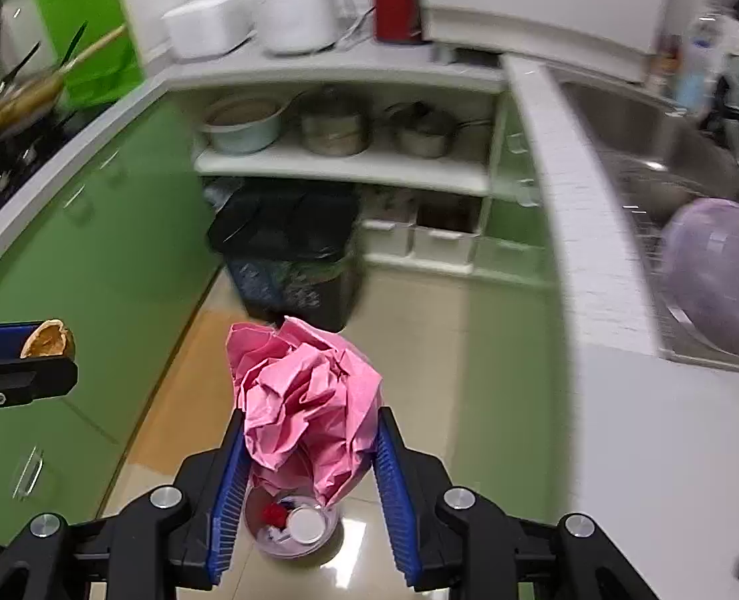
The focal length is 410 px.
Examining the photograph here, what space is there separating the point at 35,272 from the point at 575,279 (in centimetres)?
91.4

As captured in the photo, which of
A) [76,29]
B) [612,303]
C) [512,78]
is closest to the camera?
[612,303]

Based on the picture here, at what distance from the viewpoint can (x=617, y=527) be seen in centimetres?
21.1

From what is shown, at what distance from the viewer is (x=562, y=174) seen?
18.18 inches

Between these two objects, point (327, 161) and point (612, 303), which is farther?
point (327, 161)

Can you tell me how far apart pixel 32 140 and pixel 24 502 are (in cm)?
90.1

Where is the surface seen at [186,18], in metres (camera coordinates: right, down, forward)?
(-0.489, -0.831, 0.896)

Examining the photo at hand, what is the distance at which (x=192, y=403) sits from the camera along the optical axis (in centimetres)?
115.3

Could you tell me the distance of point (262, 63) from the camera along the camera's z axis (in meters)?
0.925

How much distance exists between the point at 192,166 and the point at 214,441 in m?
0.871

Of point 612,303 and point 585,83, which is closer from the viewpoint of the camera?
point 612,303

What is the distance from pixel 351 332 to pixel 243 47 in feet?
3.239

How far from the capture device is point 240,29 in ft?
3.389

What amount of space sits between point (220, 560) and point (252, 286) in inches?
46.80

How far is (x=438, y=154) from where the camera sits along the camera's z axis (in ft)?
3.966

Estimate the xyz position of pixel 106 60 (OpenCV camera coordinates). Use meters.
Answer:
(-0.755, -0.750, 0.898)

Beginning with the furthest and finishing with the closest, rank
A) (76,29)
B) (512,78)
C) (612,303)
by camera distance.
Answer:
(76,29) → (512,78) → (612,303)

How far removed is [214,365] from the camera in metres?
1.245

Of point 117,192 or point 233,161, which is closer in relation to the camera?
point 117,192

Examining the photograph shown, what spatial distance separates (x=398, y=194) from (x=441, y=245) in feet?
0.804

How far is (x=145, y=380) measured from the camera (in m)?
1.107

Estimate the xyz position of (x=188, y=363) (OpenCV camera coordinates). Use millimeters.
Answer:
(-592, 208, 1245)

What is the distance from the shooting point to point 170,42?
98.7 centimetres
